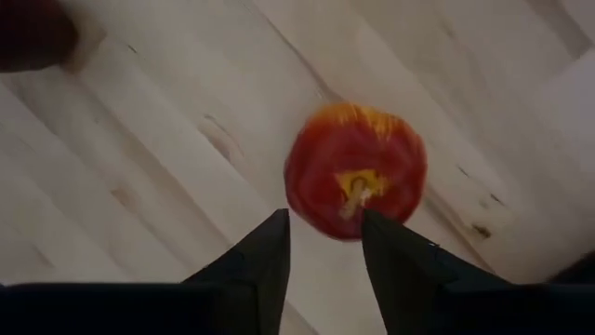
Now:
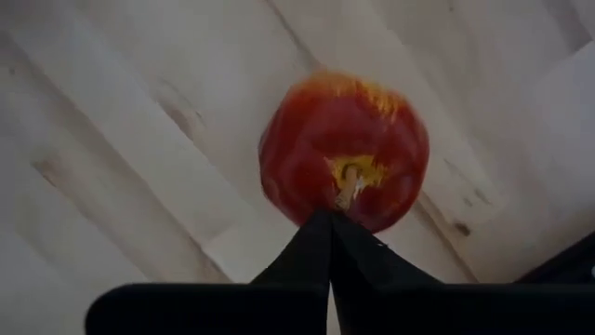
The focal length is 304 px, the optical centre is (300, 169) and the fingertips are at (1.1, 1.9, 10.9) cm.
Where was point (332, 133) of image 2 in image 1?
[338, 154]
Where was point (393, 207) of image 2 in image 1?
[397, 212]
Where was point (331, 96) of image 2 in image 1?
[336, 123]
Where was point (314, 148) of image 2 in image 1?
[325, 167]
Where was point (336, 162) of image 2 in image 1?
[343, 177]
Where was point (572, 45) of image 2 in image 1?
[572, 52]
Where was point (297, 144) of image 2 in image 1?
[312, 165]
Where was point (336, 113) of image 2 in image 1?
[340, 137]
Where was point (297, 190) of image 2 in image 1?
[314, 201]
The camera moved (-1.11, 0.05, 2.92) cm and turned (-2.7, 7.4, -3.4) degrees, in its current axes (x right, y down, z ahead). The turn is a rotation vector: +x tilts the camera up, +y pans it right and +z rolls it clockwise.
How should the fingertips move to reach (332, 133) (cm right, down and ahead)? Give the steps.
Same point in image 1: (338, 154)
Lens distortion: small
Without the rotation = (338, 154) rotated by (2.7, -7.4, 3.4) degrees = (300, 141)
Shift in x = 300 - 332 = -32 px
Pixels from centre = 300 - 300 = 0 px
Depth = (focal length · move right - pixels from centre · move ahead) / shift = (304 · (-1.11) - 0 · 2.92) / (-32) = (-337.44 - 0) / (-32) = -337.44 / (-32) = 10.5 cm
Right of the camera = (x - centre x) · depth / focal length = (332 - 300) · 10.5 / 304 = 1.1 cm
Down from the camera = (y - centre y) · depth / focal length = (133 - 169) · 10.5 / 304 = -1.2 cm
From the fingertips = (right, down, depth) - fingertips = (1.1, -1.2, 10.5) - (1.1, 1.9, 10.9) = (0.0, -3.1, -0.4) cm
Would the fingertips close on that exact spot? no
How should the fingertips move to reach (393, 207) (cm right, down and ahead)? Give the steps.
Same point in image 1: (397, 212)
Lens distortion: small
Without the rotation = (397, 212) rotated by (2.7, -7.4, 3.4) degrees = (353, 201)
Shift in x = 353 - 393 = -40 px
Pixels from centre = 353 - 300 = 53 px
Depth = (focal length · move right - pixels from centre · move ahead) / shift = (304 · (-1.11) - 53 · 2.92) / (-40) = (-337.44 - 154.76) / (-40) = -492.2 / (-40) = 12.3 cm
Right of the camera = (x - centre x) · depth / focal length = (393 - 300) · 12.3 / 304 = 3.8 cm
Down from the camera = (y - centre y) · depth / focal length = (207 - 169) · 12.3 / 304 = 1.5 cm
From the fingertips = (right, down, depth) - fingertips = (3.8, 1.5, 12.3) - (1.1, 1.9, 10.9) = (2.7, -0.4, 1.4) cm
Would the fingertips close on that exact spot? maybe
